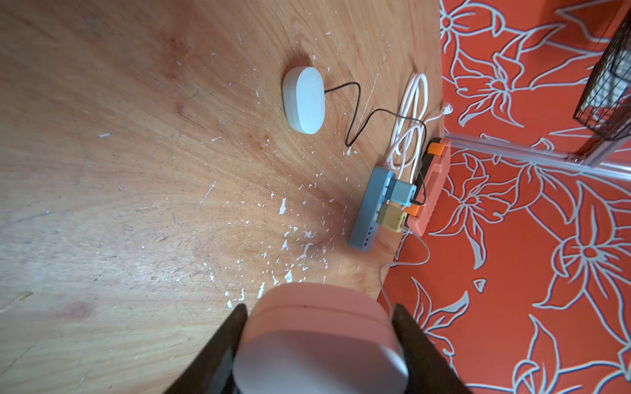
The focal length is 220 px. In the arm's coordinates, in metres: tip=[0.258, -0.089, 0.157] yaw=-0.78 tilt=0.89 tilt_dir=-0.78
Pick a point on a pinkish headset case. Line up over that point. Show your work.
Pinkish headset case: pixel (318, 341)
Where the gripper would land: (180, 205)
Gap right in the picture: about -0.018 m (measured in the arm's xy plane; from this camera angle, the point appears right of the landing spot)
Gap up in the picture: about 0.019 m (measured in the arm's xy plane; from this camera angle, the point appears below the landing spot)
Picture right, in the arm's axes = (cos(yaw), sin(yaw)) = (cos(-0.78), sin(-0.78)) = (0.711, -0.703)
Picture up, in the arm's axes = (-sin(yaw), cos(yaw)) = (0.703, 0.711)
Move = gap right * picture right + gap up * picture up = -0.018 * (0.711, -0.703) + 0.019 * (0.703, 0.711) = (0.001, 0.026) m
New position = tip + move = (0.258, -0.089) + (0.001, 0.026) = (0.259, -0.063) m
Distance to move = sqrt(0.001^2 + 0.026^2) = 0.026 m
Lined up before the move (within 0.02 m)? 0.026 >= 0.02, so no
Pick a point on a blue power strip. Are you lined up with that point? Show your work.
Blue power strip: pixel (370, 211)
Where the gripper would land: (180, 205)
Gap right in the picture: about 0.293 m
Gap up in the picture: about -0.136 m
Picture right, in the arm's axes = (cos(yaw), sin(yaw)) = (cos(-0.78), sin(-0.78)) = (0.711, -0.703)
Picture up, in the arm's axes = (-sin(yaw), cos(yaw)) = (0.703, 0.711)
Move = gap right * picture right + gap up * picture up = 0.293 * (0.711, -0.703) + (-0.136) * (0.703, 0.711) = (0.113, -0.303) m
New position = tip + move = (0.258, -0.089) + (0.113, -0.303) = (0.371, -0.392) m
Distance to move = sqrt(0.113^2 + (-0.303)^2) = 0.323 m
Lined up (within 0.02 m)? 0.323 >= 0.02, so no
